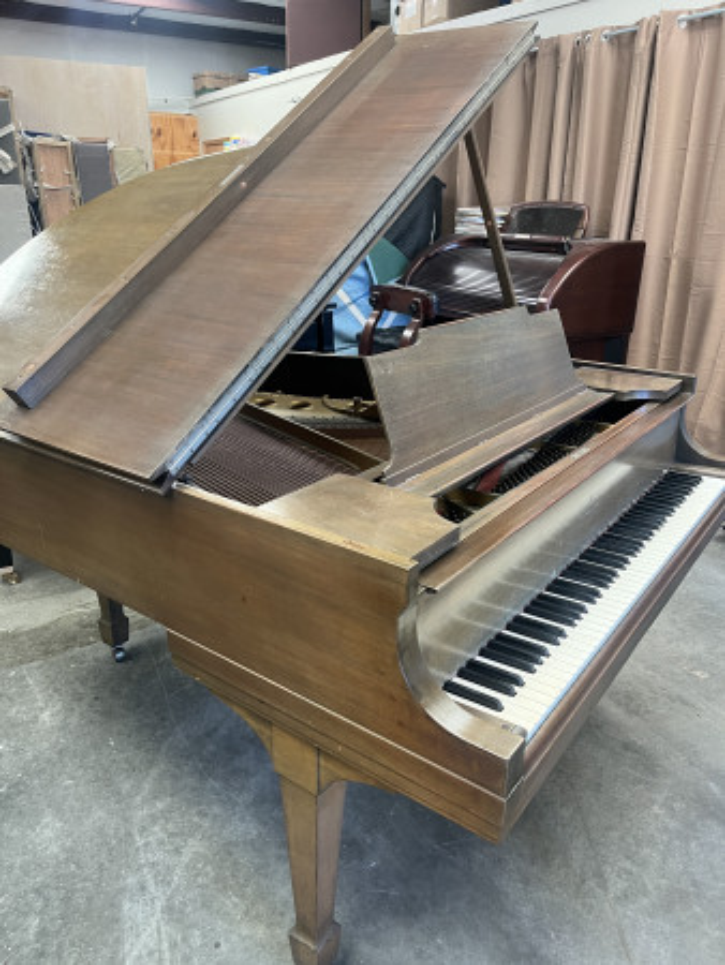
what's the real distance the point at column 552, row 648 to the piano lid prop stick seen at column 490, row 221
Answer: 1.40 m
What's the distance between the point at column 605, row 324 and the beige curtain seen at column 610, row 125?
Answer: 1.07 m
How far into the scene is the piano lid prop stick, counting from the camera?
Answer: 2.99 m
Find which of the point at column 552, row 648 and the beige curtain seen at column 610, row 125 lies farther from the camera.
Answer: the beige curtain seen at column 610, row 125
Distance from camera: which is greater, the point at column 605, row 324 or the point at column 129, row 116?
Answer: the point at column 129, row 116
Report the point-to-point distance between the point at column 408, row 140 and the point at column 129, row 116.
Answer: 5.40 m
